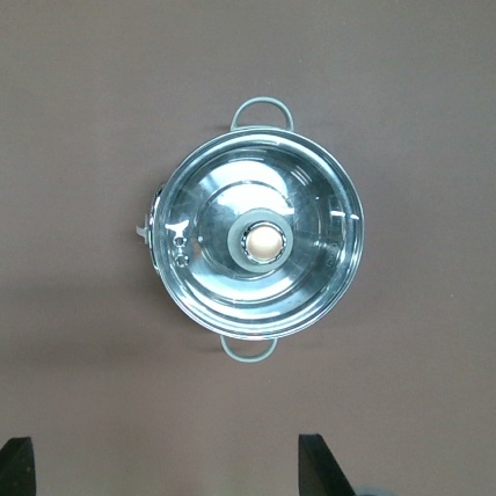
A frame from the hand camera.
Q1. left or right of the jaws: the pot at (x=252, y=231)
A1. right

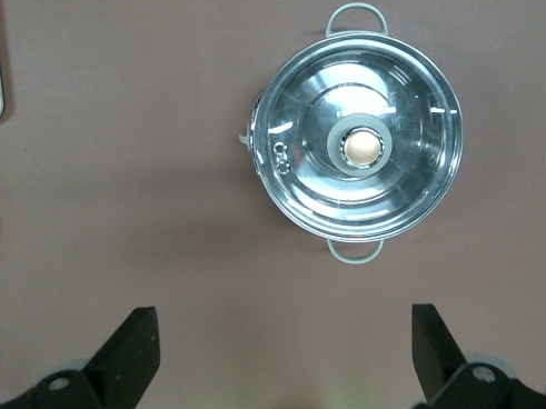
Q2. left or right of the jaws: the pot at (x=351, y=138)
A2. right

